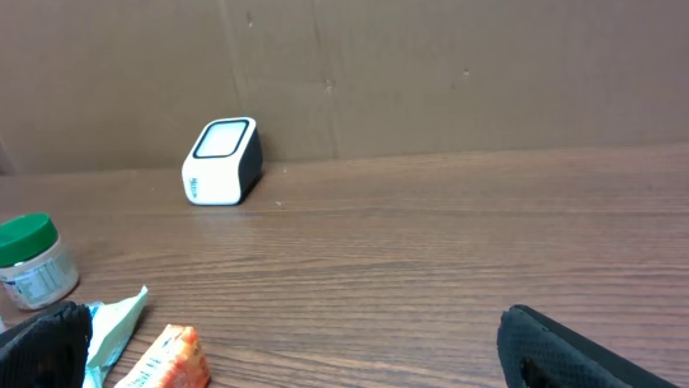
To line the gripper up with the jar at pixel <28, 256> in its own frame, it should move 28 cm to the left and 17 cm down.
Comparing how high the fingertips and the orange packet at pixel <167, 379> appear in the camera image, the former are higher.
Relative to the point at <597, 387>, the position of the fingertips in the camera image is higher.
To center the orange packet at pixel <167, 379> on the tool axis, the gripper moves 9 cm to the left and 16 cm down.
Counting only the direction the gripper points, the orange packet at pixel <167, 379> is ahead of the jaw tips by 12 cm.
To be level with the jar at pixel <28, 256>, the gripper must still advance 26 cm.
